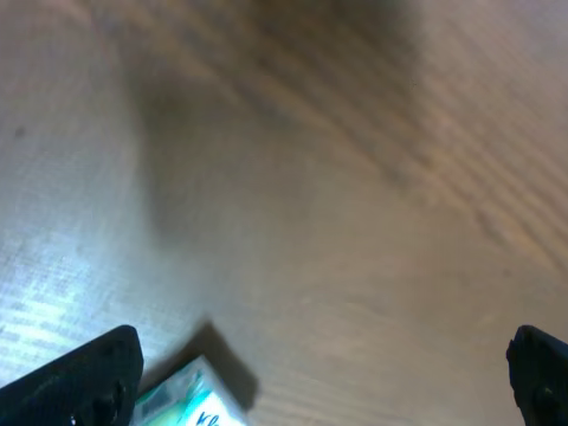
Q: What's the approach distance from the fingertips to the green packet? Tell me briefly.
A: Looks like 4.8cm.
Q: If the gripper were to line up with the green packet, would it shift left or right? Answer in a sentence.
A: Pretty sure it's left.
